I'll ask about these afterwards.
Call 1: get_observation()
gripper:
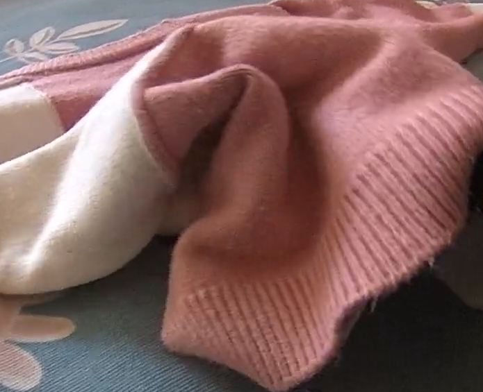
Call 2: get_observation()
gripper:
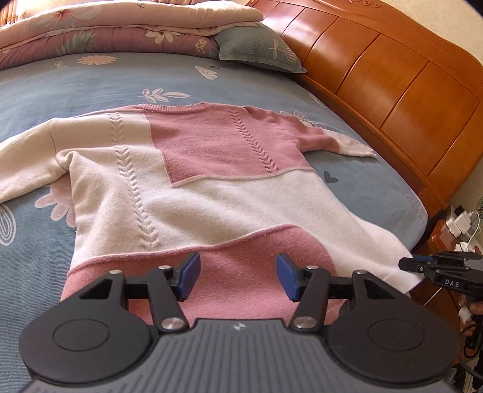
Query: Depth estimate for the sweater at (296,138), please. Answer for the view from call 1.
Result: Somewhere near 182 millimeters.
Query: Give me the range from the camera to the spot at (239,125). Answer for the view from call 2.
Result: About 434 millimeters from the camera.
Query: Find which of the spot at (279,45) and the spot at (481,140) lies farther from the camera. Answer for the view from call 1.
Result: The spot at (279,45) sits farther back.
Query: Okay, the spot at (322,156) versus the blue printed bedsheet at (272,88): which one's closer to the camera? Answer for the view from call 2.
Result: The spot at (322,156) is in front.
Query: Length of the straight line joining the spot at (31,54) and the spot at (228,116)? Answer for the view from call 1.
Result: roughly 306 millimeters
